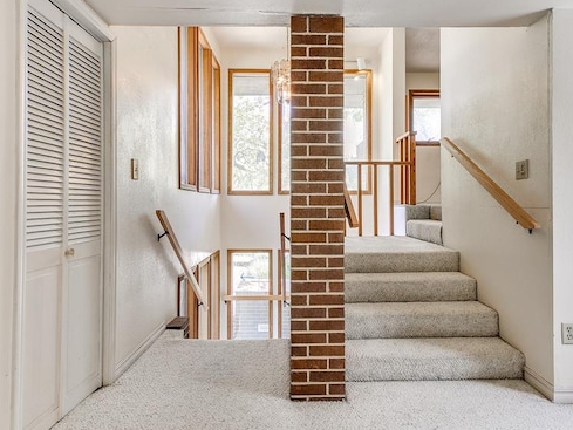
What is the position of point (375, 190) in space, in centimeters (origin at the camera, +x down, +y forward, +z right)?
(-30, 499, 109)

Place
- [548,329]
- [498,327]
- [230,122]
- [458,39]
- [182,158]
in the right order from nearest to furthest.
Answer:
[548,329] → [498,327] → [458,39] → [182,158] → [230,122]

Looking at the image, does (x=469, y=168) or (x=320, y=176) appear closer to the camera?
(x=320, y=176)

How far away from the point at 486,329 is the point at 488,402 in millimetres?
635

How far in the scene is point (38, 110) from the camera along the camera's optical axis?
196cm

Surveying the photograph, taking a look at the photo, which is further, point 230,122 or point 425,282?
point 230,122

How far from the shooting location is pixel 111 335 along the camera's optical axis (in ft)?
8.50

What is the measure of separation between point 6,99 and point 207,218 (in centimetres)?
392

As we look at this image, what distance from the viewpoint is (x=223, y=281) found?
21.7 ft

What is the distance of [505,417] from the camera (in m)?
2.10

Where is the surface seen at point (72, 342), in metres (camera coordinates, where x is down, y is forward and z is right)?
(0.66, 2.29, -1.12)

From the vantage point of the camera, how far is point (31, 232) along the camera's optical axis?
1.94 m

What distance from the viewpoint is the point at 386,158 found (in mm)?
5964

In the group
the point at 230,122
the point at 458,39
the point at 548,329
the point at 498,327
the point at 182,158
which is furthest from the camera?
the point at 230,122

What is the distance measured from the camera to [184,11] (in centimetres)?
228

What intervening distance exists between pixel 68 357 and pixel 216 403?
80 centimetres

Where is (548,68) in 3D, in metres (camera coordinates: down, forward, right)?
(-0.82, 2.19, 1.47)

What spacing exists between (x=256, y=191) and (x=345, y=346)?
426 cm

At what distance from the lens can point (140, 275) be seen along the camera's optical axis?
3052 millimetres

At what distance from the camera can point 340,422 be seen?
2.12 meters

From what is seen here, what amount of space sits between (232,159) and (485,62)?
4.31 metres

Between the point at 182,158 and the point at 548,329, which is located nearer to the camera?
the point at 548,329

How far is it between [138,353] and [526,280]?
2.60 metres
